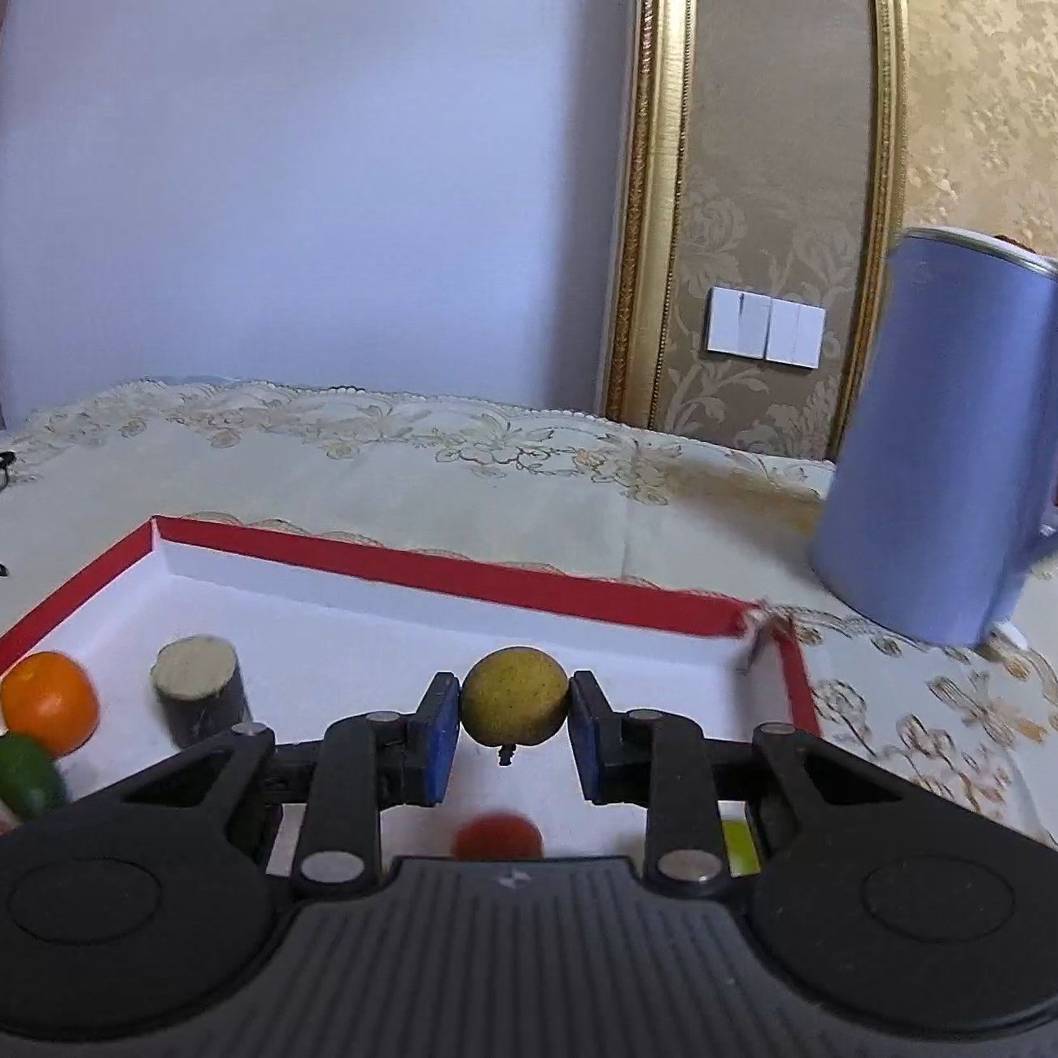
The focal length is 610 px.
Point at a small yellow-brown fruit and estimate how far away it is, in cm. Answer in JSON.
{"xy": [512, 696], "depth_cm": 12.8}
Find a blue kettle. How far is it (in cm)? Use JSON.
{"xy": [928, 538], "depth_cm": 27.3}
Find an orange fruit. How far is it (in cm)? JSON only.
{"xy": [46, 692], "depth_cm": 16.9}
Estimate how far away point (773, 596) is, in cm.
32.4
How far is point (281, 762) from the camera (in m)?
0.087
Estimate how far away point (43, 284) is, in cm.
81.2
